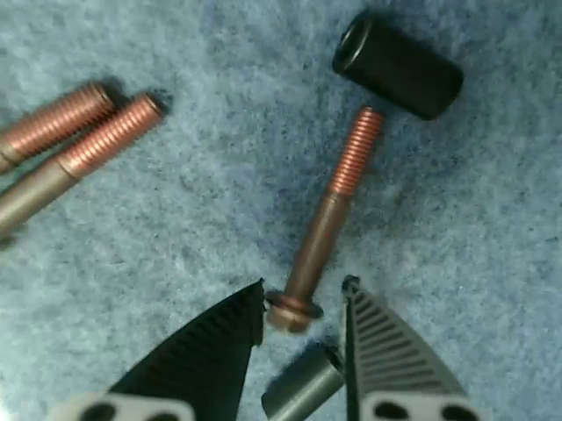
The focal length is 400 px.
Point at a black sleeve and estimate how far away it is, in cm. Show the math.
Location: (399, 63)
Endpoints: (342, 35), (455, 97)
Apparent span = sqrt((455 - 342)^2 + (97 - 35)^2) = 129 px
Actual span: about 3.5 cm
Distance from the camera = focal length * actual span / apparent span = 400 * 3.5 / 129 = 10.9 cm
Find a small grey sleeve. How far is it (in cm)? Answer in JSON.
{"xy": [304, 396], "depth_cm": 15.5}
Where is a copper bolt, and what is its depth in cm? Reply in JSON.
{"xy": [326, 231], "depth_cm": 12.5}
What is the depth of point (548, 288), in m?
0.181
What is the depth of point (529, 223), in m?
0.159
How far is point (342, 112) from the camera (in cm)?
12.1
